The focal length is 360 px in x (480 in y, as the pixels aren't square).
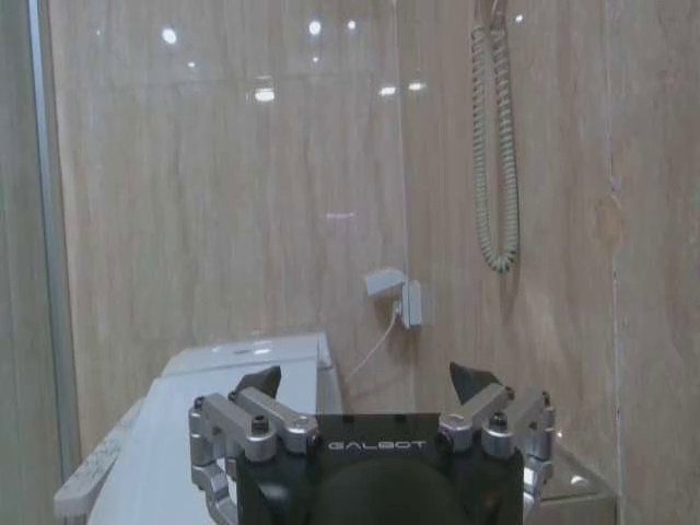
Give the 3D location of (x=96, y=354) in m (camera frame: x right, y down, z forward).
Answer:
(-0.757, 0.197, 1.028)

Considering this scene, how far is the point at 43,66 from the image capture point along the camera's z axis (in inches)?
40.05

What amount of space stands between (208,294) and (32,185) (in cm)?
51.9

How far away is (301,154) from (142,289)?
1.856 feet

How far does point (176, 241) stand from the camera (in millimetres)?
1070

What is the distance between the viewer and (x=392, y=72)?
3.559 feet

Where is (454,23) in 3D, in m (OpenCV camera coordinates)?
(0.187, -0.340, 0.661)

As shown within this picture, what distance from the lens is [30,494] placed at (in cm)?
92.0

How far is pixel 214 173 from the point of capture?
1.079 m

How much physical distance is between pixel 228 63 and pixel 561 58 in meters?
0.988

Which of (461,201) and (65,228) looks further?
(65,228)

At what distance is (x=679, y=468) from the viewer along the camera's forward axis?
261mm

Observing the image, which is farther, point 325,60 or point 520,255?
point 325,60

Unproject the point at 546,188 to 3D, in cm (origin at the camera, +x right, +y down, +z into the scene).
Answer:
(22.2, -6.7, 40.8)

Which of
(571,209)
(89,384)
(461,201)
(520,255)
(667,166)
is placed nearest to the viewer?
(667,166)

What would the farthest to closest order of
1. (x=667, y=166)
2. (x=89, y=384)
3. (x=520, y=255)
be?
(x=89, y=384), (x=520, y=255), (x=667, y=166)

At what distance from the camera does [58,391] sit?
0.995 m

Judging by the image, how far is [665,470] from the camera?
0.893ft

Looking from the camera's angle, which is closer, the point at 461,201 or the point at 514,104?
the point at 514,104

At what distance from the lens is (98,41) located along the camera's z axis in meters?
1.053

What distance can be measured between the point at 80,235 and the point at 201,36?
0.576 m

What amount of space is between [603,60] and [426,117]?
23.07 inches

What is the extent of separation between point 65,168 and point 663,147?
52.92 inches
